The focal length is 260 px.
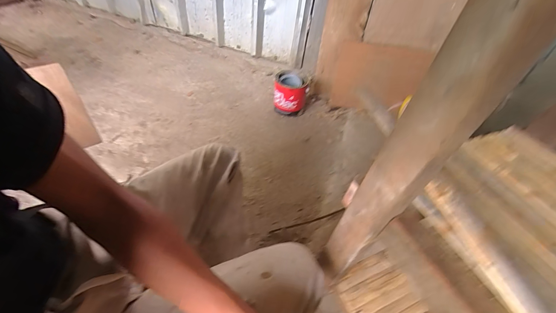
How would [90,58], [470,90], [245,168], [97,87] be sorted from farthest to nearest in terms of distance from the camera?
[90,58] → [97,87] → [245,168] → [470,90]

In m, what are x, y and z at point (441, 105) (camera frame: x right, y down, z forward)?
(0.158, -0.049, 0.245)

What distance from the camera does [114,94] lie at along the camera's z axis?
119.3cm

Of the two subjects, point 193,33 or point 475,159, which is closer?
point 475,159

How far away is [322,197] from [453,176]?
1.674ft

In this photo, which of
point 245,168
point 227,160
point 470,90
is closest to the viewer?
point 470,90

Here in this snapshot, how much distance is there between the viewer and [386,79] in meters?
1.269

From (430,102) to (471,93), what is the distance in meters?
0.037

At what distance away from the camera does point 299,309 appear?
0.429 m

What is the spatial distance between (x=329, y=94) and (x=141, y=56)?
105.3 cm

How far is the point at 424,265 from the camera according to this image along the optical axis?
332 millimetres

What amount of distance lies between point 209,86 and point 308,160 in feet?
2.210

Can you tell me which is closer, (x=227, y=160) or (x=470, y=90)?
(x=470, y=90)

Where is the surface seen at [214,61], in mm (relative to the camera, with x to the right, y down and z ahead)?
(-371, -555, 1494)

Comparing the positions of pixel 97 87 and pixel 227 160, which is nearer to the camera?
pixel 227 160

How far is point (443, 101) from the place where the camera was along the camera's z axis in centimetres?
24.4

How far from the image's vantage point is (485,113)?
0.764 feet

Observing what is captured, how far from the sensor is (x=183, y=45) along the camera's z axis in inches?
61.09

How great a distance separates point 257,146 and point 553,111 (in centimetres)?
82.3

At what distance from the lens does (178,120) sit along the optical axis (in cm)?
111.2

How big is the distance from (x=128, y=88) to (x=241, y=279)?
3.874 ft

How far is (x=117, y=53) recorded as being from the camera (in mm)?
1436

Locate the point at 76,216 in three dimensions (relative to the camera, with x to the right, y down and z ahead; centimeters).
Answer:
(-23.9, 7.1, 30.4)
